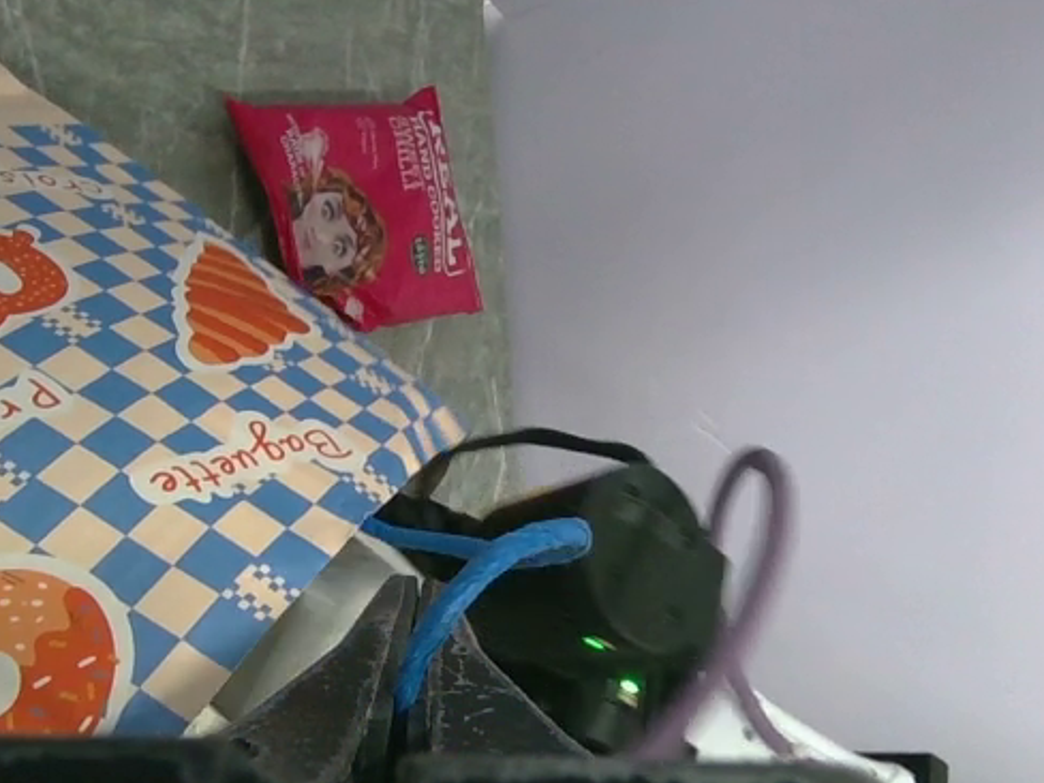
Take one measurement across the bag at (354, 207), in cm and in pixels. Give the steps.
Real size ~ 16.0 cm
Edges: (333, 107), (380, 324)
Apparent size = sqrt((380 - 333)**2 + (324 - 107)**2) = 222 px
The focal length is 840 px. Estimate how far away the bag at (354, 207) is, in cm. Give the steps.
Depth = focal length * real size / apparent size = 840 * 16.0 / 222 = 60.5 cm
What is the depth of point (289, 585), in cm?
19.2
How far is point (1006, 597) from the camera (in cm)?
76.2
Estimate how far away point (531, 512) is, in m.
0.259
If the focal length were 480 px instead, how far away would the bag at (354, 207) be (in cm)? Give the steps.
Depth = focal length * real size / apparent size = 480 * 16.0 / 222 = 34.6 cm
